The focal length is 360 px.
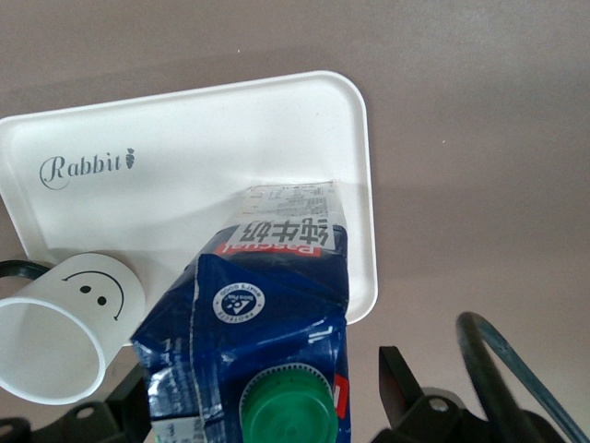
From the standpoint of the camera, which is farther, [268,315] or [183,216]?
[183,216]

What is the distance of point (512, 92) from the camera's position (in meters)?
0.274

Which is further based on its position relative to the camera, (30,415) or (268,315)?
(30,415)

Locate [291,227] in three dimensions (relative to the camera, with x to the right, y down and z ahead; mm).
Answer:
(-3, 2, 174)

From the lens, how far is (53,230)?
1.032 feet

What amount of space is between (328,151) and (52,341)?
0.873ft

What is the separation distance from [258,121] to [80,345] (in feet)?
0.754

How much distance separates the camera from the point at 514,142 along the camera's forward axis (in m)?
0.286

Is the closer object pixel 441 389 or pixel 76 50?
pixel 76 50

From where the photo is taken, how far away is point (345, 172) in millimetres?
291

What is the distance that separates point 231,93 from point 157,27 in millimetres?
72

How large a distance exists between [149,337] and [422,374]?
33.7 centimetres

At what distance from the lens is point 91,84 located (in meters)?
0.278

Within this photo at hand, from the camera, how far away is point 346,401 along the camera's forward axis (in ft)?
0.385

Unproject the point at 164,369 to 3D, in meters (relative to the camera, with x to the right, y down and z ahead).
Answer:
(-0.039, 0.043, 0.105)

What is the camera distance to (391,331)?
13.81 inches

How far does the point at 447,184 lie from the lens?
11.78 inches
